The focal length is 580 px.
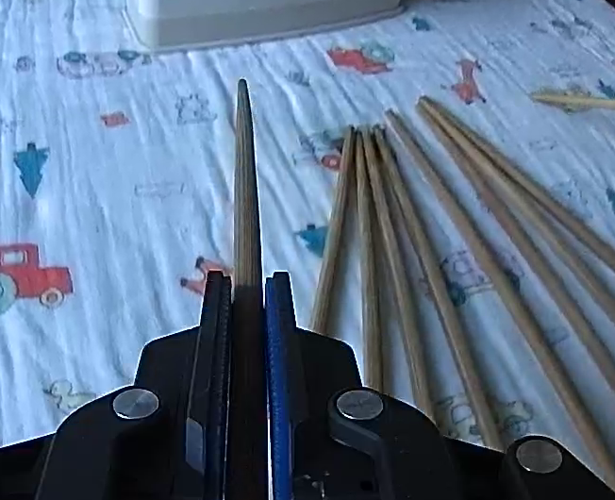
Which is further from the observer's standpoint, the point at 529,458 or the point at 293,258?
the point at 293,258

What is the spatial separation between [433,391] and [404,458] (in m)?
0.165

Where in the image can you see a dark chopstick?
[246,194]

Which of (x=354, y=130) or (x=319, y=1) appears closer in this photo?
(x=354, y=130)

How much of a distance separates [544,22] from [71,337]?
1.387 ft

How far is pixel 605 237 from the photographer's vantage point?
11.45 inches

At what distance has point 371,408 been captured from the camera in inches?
3.13

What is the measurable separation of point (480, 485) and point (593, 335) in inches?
8.12

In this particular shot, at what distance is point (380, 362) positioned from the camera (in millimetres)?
226

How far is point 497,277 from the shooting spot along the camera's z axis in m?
0.259

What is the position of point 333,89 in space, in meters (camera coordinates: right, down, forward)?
(0.015, -0.091, 0.322)

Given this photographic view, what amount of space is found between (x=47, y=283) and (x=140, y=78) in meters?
0.142

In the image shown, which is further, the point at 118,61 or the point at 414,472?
the point at 118,61

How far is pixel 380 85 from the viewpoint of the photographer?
0.332 m

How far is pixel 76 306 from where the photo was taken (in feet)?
0.728

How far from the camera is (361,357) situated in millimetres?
232

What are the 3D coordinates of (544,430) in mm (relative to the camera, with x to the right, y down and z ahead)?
(99, 78, 222)

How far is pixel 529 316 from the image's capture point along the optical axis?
9.79 inches
